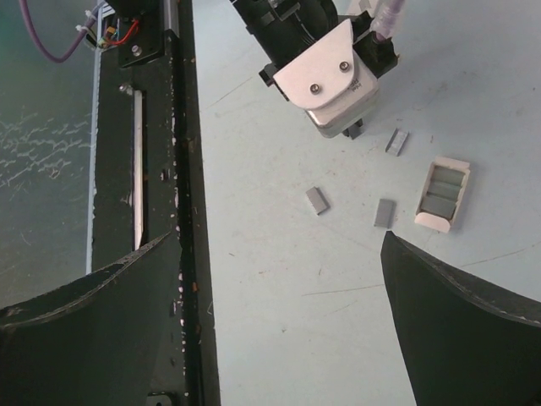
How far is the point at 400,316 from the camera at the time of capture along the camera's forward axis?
0.409 feet

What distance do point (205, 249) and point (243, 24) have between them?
28.6 cm

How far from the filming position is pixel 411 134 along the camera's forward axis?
1.140ft

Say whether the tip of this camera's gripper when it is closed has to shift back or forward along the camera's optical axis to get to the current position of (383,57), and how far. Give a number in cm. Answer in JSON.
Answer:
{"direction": "forward", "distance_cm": 4.8}

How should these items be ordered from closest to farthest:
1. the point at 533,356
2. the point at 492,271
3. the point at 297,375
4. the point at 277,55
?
the point at 533,356, the point at 277,55, the point at 492,271, the point at 297,375

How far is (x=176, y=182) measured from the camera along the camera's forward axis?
1.403ft

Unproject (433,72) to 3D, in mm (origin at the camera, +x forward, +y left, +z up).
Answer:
(356, -162, 130)

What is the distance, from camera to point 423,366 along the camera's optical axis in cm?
10.4

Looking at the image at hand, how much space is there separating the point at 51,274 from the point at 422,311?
18.58 inches

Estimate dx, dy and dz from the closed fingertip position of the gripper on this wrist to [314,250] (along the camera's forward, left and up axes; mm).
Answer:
(200, -39, -29)

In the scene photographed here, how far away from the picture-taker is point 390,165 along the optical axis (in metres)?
0.346

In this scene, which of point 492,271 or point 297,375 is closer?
point 492,271

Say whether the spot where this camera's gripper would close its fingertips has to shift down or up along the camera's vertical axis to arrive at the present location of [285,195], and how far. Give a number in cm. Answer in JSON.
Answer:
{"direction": "up", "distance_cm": 2.4}

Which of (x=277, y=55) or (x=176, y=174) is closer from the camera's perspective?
(x=277, y=55)

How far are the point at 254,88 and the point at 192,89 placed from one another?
0.320 ft

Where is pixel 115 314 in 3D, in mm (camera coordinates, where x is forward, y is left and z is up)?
(93, 39, -28)

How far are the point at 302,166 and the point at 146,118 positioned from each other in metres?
0.224

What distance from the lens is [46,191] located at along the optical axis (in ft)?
1.628

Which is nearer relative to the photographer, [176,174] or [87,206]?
[176,174]

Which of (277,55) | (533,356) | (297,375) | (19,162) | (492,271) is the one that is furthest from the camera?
(19,162)

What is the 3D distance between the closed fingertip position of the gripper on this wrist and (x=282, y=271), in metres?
0.212

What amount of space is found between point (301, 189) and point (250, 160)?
0.229 feet

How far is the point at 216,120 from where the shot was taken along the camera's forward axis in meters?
0.434

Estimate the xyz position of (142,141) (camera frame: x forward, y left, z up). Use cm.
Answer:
(46.3, 16.0, 7.7)

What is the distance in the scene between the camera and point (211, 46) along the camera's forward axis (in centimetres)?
47.0

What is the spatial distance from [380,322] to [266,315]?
0.106 metres

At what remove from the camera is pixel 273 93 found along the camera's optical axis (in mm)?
417
